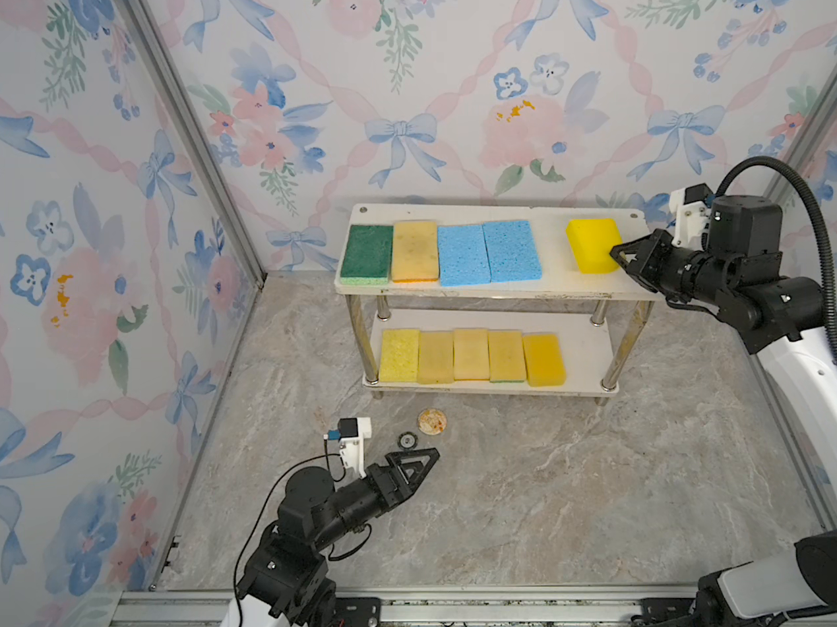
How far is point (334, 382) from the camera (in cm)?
103.7
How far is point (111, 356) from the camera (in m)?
0.740
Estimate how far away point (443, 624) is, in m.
0.769
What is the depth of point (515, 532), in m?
0.845
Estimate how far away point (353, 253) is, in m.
0.747
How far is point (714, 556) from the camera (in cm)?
82.4
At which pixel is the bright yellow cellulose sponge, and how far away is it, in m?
(400, 360), 0.976 m
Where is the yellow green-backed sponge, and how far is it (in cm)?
(505, 347), 98.9 cm
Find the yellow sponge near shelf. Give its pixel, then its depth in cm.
(545, 366), 96.3 cm
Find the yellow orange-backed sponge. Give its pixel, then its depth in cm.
(471, 364), 96.3 cm
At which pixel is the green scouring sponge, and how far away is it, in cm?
(368, 252), 74.9 cm
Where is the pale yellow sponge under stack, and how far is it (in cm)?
(414, 258), 74.4 cm
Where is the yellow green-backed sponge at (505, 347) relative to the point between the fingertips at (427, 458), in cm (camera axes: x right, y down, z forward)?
13.8, -16.1, 23.5
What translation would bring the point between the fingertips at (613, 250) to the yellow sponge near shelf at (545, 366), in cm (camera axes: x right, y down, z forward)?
-6.0, 18.9, 24.2
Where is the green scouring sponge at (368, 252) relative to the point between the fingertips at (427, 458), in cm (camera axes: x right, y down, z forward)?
-9.0, -31.5, -0.6
